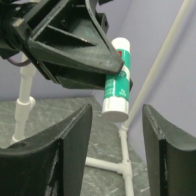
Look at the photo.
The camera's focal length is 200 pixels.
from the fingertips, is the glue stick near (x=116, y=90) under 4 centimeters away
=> yes
